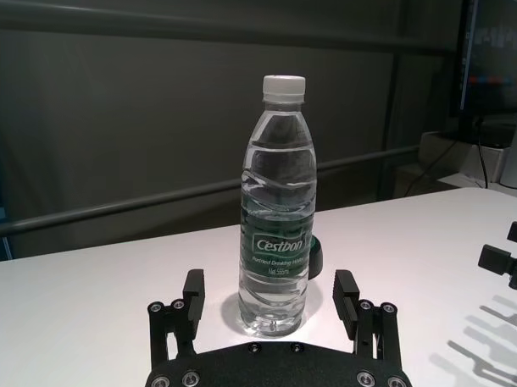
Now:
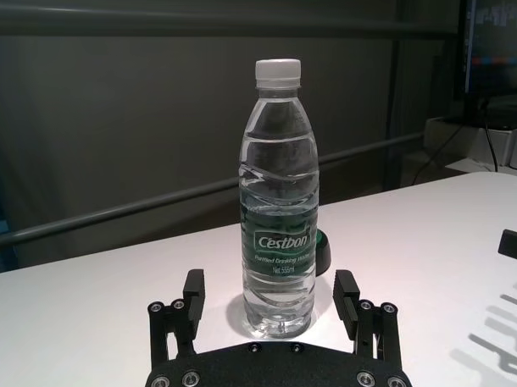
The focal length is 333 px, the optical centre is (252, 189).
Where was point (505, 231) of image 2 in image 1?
[485, 246]
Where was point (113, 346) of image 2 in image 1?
[112, 336]
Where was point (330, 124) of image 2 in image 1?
[329, 132]
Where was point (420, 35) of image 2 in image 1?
[421, 51]
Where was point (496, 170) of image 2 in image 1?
[486, 186]
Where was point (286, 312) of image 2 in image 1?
[278, 312]
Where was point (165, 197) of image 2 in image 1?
[164, 196]
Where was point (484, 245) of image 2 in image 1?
[469, 258]
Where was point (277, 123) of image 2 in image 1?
[281, 134]
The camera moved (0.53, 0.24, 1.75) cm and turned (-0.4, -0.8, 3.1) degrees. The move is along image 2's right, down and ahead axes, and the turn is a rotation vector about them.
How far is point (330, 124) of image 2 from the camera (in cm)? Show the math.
Same point in image 1: (329, 132)
Lens distortion: small
Without the rotation = (329, 132) rotated by (0.4, 0.8, -3.1) degrees = (331, 125)
Parallax in x = 331 - 330 = 1 px, too small to triangulate
Estimated depth ≈ 117.2 cm
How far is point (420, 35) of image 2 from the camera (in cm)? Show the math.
Same point in image 1: (421, 51)
Lens distortion: small
Without the rotation = (421, 51) rotated by (0.4, 0.8, -3.1) degrees = (420, 38)
Parallax in y = 38 - 35 = 3 px, too small to triangulate
Estimated depth ≈ 111.7 cm
